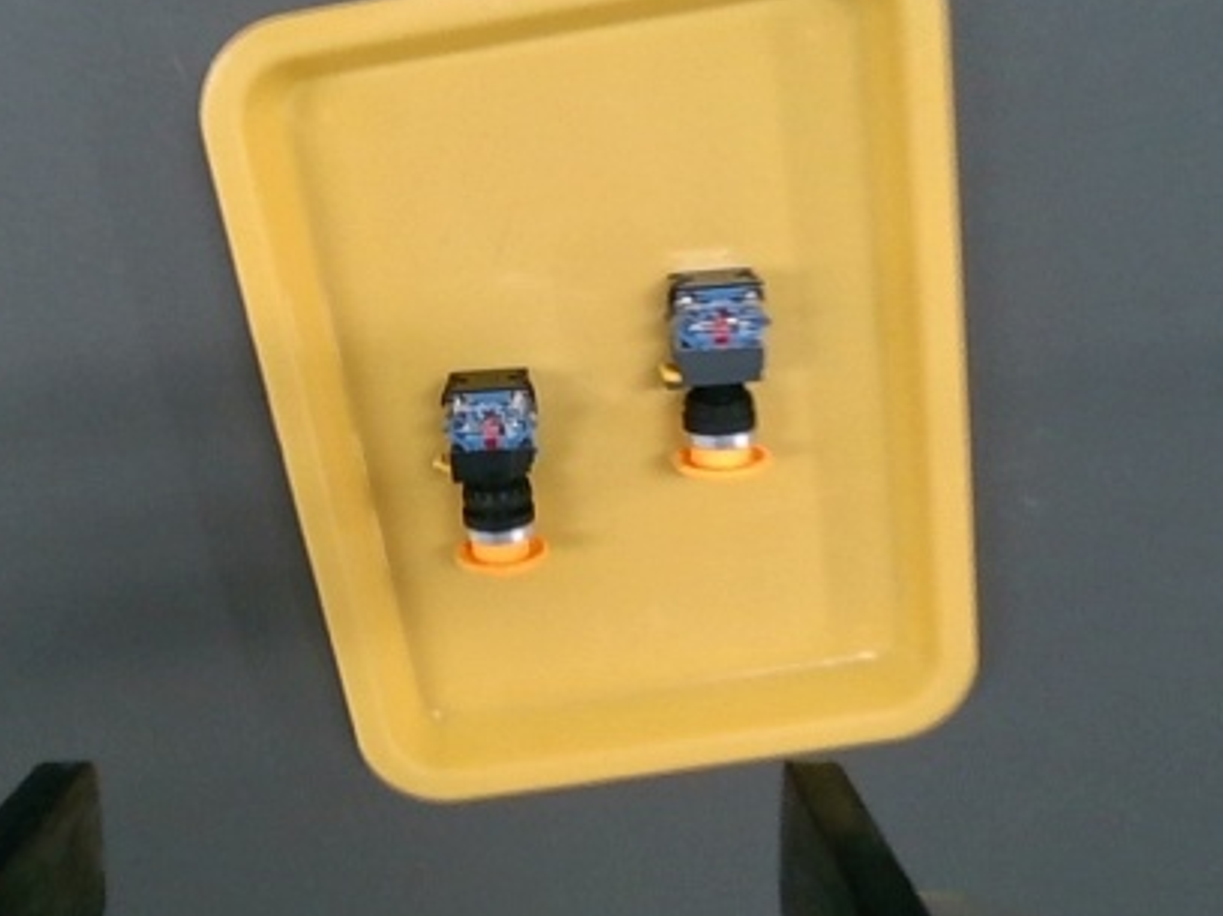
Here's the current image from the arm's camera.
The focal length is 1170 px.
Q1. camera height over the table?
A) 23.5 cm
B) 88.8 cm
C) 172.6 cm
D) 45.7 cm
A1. D) 45.7 cm

